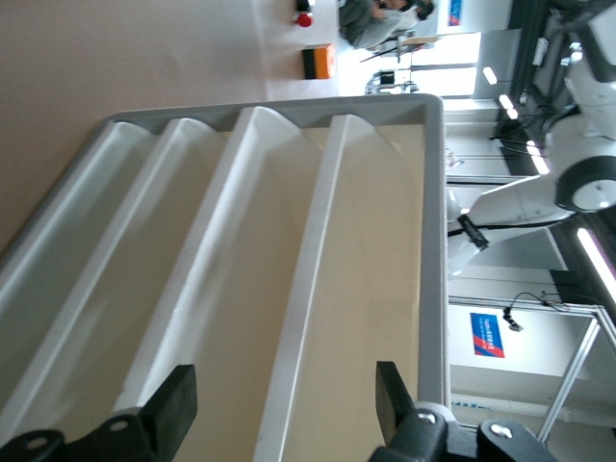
Prompt: What's the depth of the spot at column 64, row 159 in this frame? Round it.
Response: Approx. 30 centimeters.

Prompt: Camera-wise, the spot at column 95, row 235 or the spot at column 178, row 70, which is closer?
Response: The spot at column 95, row 235.

Prompt: The spot at column 115, row 122 or the spot at column 197, row 309: which one is nearer the camera?
Response: The spot at column 197, row 309.

Prompt: What's the camera depth reading for the spot at column 533, row 203? Round it.
Response: Approx. 67 centimeters.

Prompt: what is distance between the spot at column 13, row 253 and the spot at column 95, row 235
Round it.
Response: Approx. 5 centimeters.

Prompt: How far into the scene is the spot at column 13, row 253, counting from the camera? Round it.
Response: Approx. 25 centimeters.

Prompt: In three-dimensional space, how far apart are the spot at column 115, row 122 and the spot at column 178, row 70? Round it.
Response: Approx. 14 centimeters.

